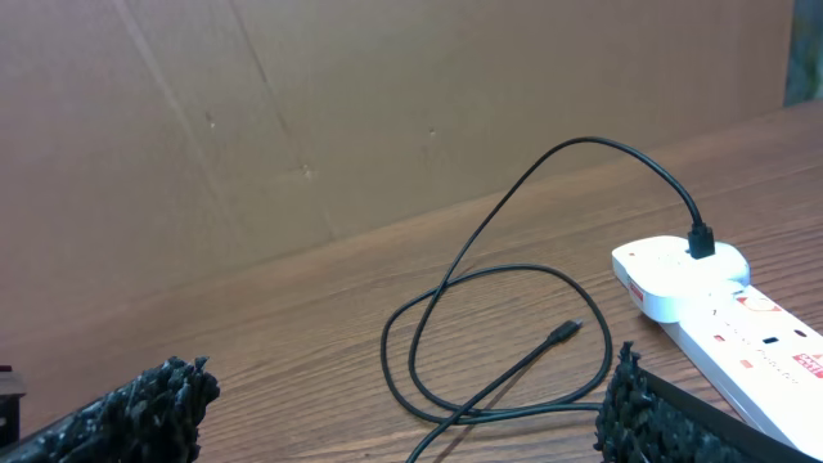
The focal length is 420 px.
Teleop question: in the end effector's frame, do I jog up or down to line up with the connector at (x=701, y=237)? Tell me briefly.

It's down in the gripper's frame.

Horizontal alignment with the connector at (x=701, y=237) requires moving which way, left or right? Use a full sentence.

Horizontally, the connector at (x=701, y=237) is offset from the gripper to the right.

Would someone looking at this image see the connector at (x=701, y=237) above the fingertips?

Yes.

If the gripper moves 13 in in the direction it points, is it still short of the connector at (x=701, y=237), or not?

No.

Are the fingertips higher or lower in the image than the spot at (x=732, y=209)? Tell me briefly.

The fingertips are lower in the image.

